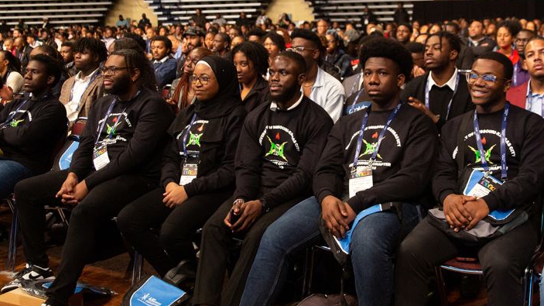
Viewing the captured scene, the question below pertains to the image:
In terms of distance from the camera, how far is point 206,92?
3964 millimetres

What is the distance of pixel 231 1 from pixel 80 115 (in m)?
19.2

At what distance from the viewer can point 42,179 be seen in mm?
4196

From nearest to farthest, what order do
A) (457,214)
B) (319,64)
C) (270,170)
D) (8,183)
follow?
(457,214)
(270,170)
(8,183)
(319,64)

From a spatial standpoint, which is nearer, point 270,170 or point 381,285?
point 381,285

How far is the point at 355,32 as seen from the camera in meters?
11.5

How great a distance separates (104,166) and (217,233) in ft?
3.32

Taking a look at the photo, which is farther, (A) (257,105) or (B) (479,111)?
(A) (257,105)

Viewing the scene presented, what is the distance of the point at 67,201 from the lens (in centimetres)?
405

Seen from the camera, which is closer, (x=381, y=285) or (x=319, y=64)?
(x=381, y=285)

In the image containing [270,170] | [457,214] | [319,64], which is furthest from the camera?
[319,64]

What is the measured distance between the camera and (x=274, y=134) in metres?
3.73

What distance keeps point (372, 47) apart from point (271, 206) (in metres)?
0.95

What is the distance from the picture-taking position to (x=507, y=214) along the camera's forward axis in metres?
3.03

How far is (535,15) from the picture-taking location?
16.0 meters

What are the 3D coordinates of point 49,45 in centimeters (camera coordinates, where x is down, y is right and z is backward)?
(-87, -180, -582)

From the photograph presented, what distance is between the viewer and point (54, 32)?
597 inches

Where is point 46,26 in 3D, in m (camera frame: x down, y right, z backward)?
(-2.81, -5.01, -15.96)

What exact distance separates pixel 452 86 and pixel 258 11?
1979cm

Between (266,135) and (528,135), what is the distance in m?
1.35

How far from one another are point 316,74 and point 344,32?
858 cm

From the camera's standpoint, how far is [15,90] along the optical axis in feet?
21.9

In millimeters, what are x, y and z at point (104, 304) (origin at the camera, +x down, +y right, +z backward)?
(855, -943, -4034)
